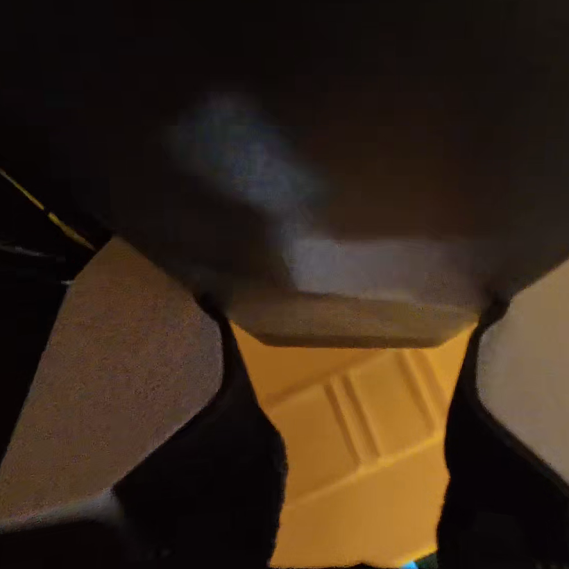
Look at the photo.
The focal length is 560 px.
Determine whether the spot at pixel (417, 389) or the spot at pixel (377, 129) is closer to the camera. spot at pixel (377, 129)
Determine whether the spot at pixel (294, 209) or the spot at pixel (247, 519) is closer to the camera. spot at pixel (294, 209)
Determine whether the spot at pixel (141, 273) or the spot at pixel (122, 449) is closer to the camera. spot at pixel (122, 449)
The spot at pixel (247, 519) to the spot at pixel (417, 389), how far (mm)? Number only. 66
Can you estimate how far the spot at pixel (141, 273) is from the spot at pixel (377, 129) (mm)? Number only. 60
